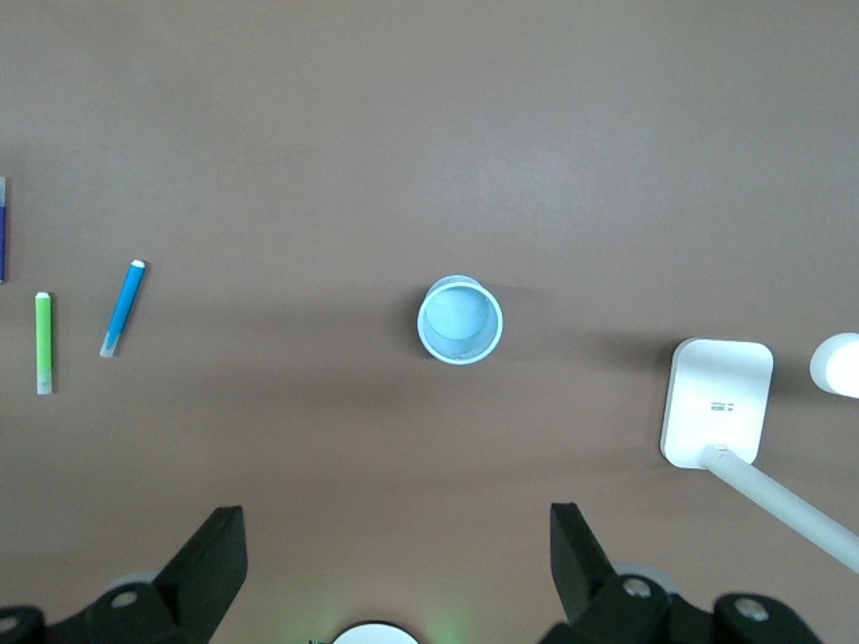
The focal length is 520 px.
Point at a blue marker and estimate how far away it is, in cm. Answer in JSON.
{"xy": [122, 307], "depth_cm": 64.3}
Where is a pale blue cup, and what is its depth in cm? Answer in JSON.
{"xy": [461, 318], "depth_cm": 64.3}
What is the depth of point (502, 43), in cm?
59.6
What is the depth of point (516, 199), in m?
0.626
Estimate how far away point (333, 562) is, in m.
0.710
